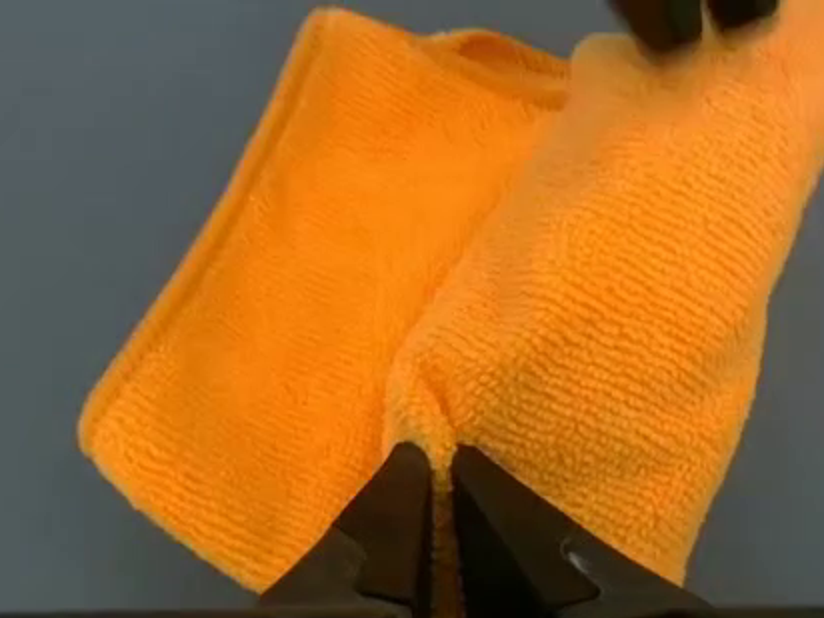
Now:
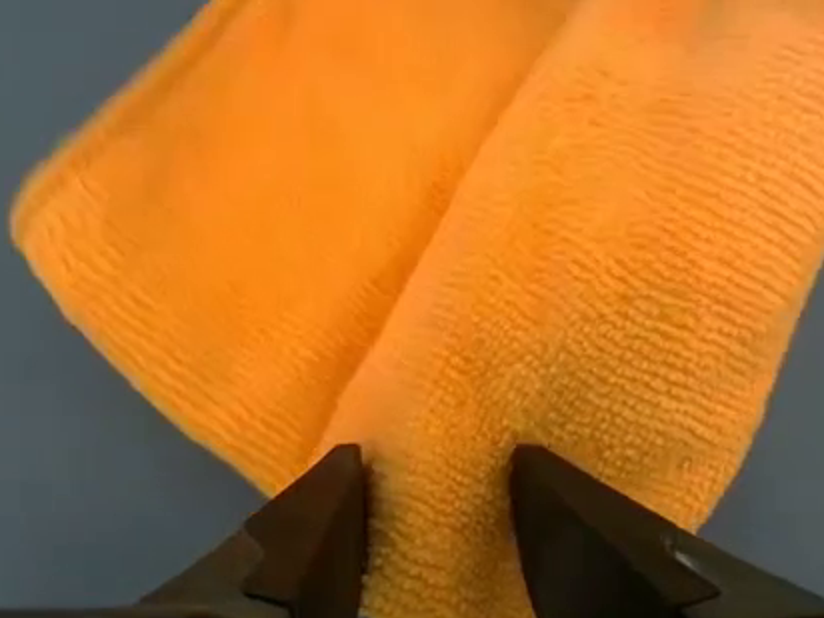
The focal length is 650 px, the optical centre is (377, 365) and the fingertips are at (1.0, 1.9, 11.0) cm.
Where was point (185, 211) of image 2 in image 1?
[220, 390]
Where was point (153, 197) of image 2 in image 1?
[191, 386]
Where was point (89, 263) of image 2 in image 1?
[146, 454]
